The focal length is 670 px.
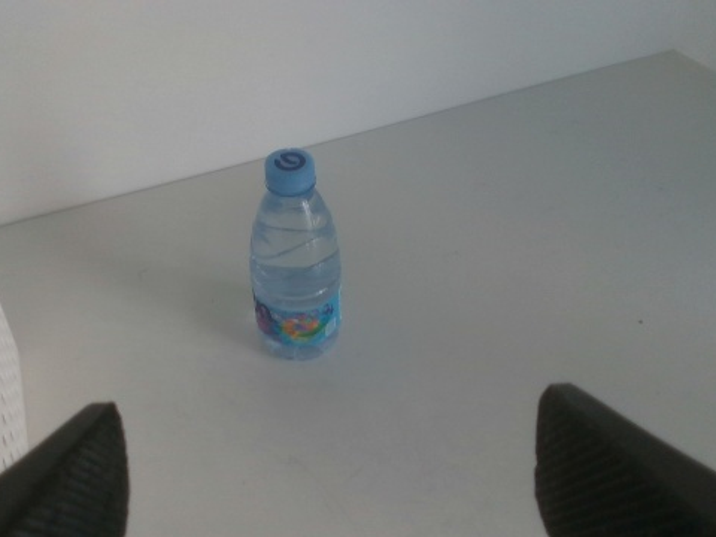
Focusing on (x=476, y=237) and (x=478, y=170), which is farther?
(x=478, y=170)

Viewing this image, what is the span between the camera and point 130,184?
2.105ft

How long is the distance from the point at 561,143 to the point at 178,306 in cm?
41.0

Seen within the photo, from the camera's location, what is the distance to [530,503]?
0.417 m

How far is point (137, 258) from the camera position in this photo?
0.577 m

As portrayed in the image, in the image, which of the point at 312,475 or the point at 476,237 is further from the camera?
the point at 476,237

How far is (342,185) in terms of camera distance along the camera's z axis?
2.125 feet

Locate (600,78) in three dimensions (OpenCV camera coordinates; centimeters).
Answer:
(27.1, -21.4, 78.1)

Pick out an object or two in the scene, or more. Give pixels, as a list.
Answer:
- water bottle (297,258)

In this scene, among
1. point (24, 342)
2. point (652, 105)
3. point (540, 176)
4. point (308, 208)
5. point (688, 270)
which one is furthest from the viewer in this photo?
point (652, 105)

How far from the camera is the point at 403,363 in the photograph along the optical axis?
49.5 cm

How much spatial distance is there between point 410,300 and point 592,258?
6.20 inches

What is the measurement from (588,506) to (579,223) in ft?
1.739

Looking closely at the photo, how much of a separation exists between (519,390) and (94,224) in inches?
15.67

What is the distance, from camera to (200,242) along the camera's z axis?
1.938ft

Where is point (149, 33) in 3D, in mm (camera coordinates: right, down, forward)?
(-174, -197, 559)

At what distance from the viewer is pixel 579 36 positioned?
2.552ft

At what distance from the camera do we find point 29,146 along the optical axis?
1.883 ft
